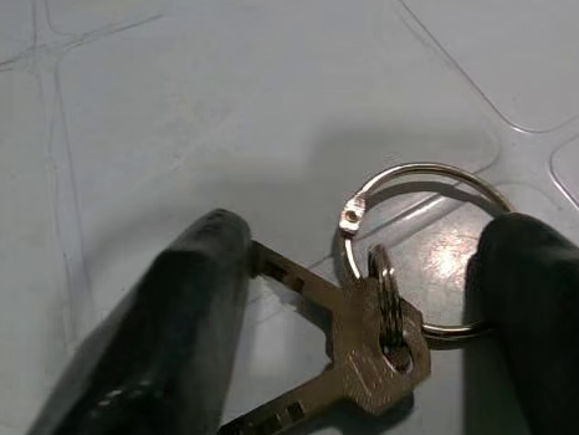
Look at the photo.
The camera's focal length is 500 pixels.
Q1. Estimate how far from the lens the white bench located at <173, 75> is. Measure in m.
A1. 0.152 meters.

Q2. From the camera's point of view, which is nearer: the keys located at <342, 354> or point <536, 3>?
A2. The keys located at <342, 354>.

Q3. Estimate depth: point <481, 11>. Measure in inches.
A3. 6.3 inches.

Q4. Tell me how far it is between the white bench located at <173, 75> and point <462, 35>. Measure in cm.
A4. 9.0 centimeters.

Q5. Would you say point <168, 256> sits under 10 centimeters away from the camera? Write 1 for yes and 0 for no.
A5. 1

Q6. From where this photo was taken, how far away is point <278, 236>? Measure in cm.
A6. 11.5 centimeters.

